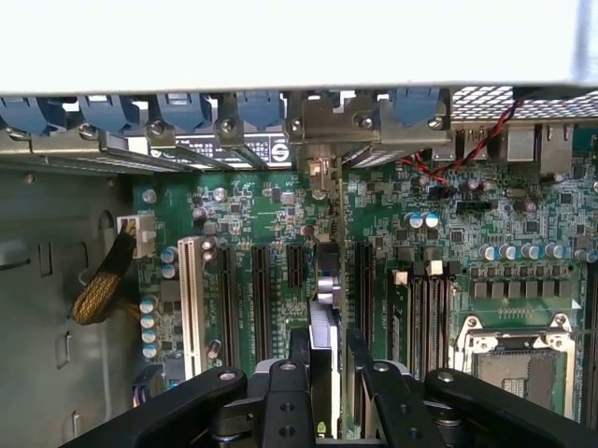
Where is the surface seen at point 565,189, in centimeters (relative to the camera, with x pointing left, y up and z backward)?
(-16.1, 2.4, -21.9)

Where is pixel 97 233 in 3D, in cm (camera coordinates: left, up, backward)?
(10.6, -0.3, -19.4)

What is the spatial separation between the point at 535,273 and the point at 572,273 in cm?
2.3

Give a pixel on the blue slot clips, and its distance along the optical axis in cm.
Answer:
(262, 107), 9.6 cm

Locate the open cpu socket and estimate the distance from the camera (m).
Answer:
(518, 360), 0.225 m

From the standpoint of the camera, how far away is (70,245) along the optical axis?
170mm

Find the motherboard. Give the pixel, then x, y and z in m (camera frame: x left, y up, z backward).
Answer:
(271, 200), at (0.016, 0.017, -0.218)

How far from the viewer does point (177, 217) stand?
0.218 m

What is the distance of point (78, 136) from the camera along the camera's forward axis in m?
0.107

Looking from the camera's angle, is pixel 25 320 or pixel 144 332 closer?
pixel 25 320

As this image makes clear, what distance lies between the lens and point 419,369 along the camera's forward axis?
0.740ft

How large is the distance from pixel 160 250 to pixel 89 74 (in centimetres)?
16.7

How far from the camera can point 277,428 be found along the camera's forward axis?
7.5 centimetres

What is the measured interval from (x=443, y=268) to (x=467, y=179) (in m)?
0.054

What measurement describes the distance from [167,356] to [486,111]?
214mm

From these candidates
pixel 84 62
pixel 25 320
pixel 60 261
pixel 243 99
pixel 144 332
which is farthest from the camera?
pixel 144 332

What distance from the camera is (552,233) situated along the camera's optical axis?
0.221m

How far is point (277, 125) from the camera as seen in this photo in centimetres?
10.5

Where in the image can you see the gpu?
[323, 322]

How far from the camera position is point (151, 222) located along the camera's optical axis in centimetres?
21.5

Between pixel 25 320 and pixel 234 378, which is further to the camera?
pixel 25 320
